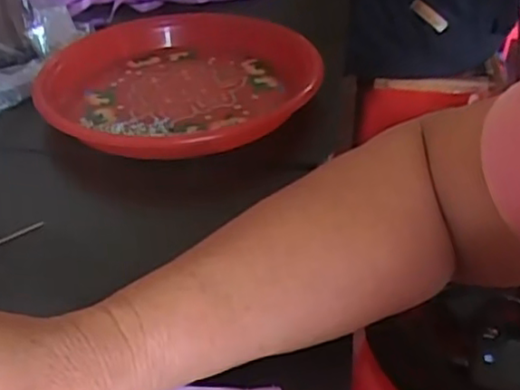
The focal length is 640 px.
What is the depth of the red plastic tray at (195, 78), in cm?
55.0
